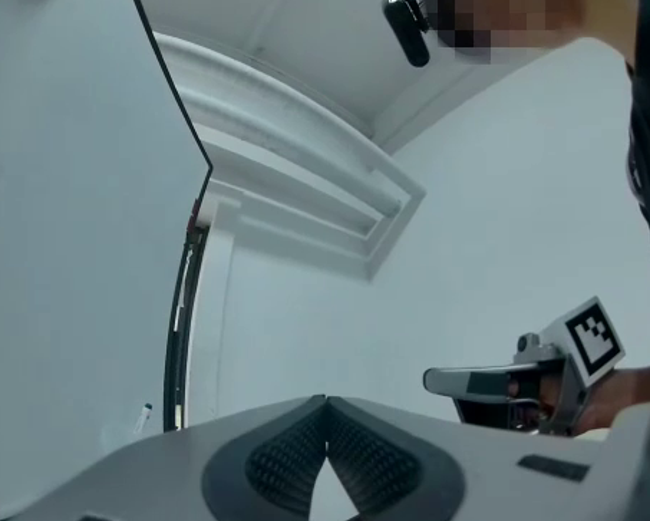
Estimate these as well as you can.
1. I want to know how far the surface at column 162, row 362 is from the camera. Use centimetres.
Around 43 cm
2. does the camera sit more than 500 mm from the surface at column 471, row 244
Yes
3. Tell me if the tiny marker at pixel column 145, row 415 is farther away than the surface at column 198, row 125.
No
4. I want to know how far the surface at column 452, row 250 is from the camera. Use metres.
Around 1.03 m
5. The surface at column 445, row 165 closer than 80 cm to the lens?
No
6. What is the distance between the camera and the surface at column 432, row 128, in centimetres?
Around 137 cm
